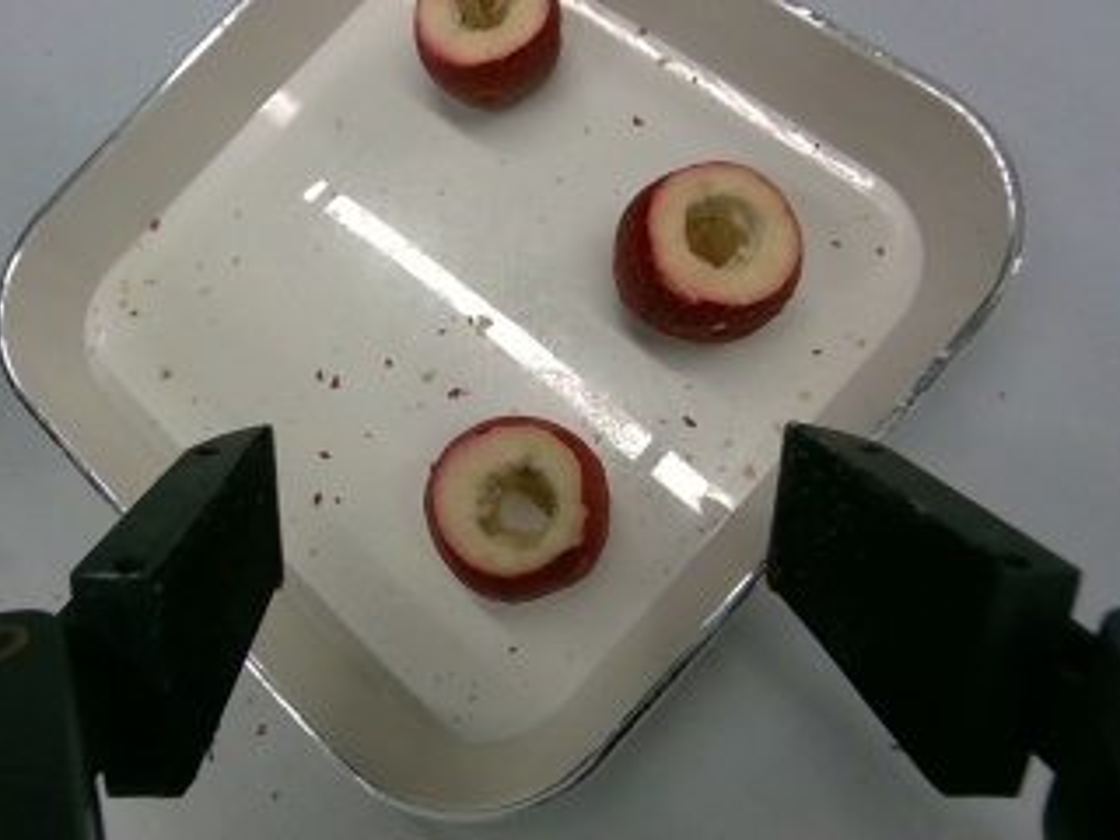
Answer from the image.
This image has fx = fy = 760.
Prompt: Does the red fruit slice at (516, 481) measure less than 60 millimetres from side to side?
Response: yes

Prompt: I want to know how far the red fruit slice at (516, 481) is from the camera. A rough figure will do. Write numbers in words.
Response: one hundred twenty-seven millimetres

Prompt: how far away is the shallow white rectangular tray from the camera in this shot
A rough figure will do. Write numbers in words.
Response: one hundred sixty-one millimetres

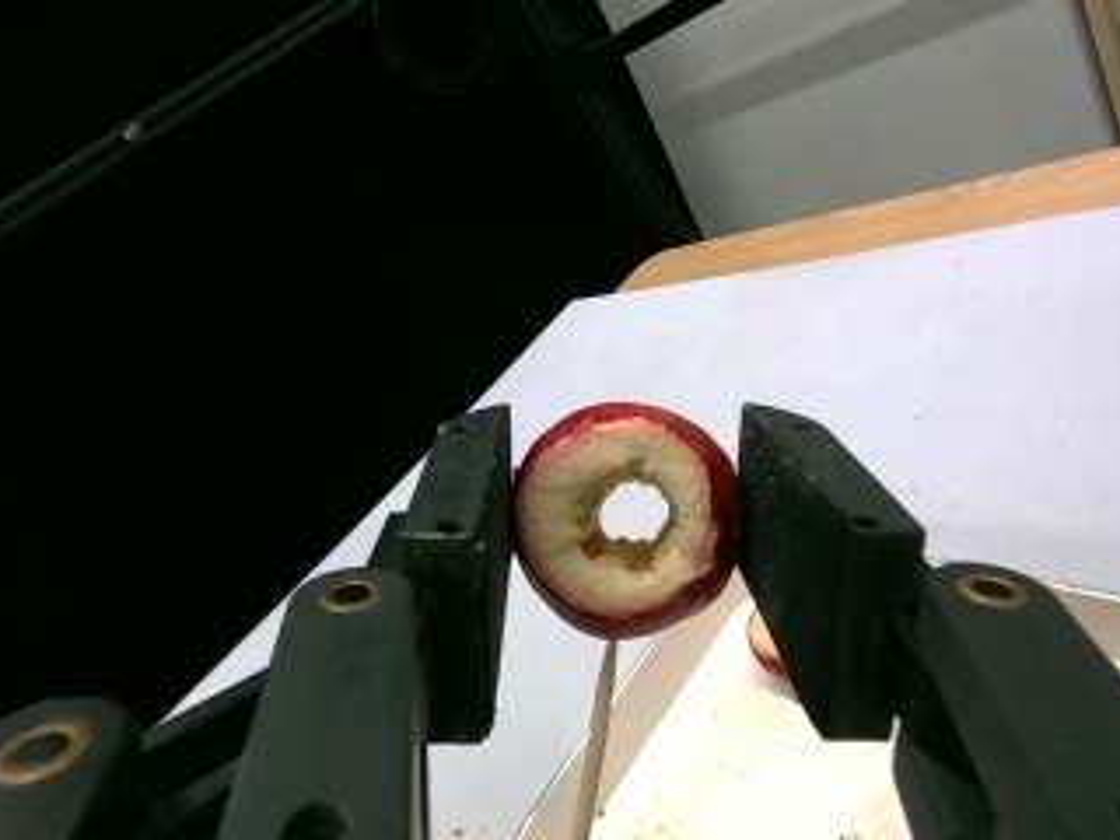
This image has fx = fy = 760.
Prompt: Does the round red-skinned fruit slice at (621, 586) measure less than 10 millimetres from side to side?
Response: no

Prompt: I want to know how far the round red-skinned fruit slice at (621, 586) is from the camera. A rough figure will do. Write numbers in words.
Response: eighty millimetres

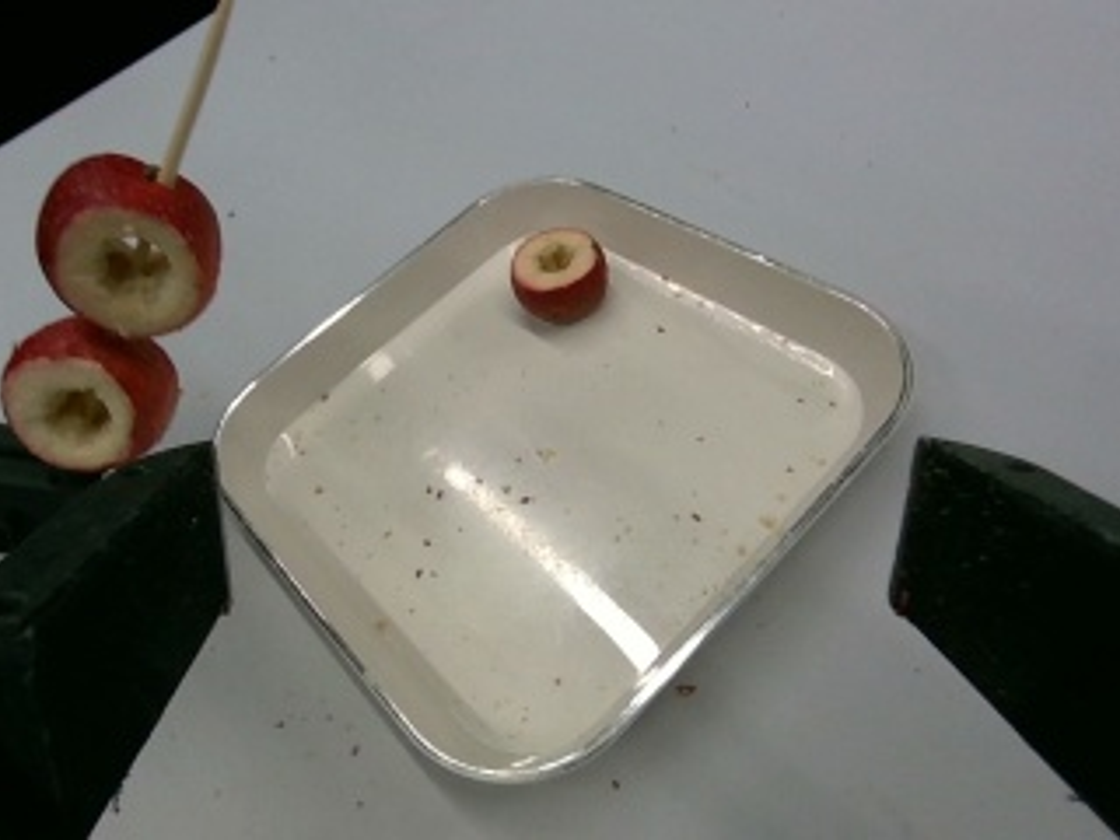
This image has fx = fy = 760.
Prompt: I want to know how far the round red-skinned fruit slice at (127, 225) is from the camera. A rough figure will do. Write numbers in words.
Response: one hundred thirty-one millimetres

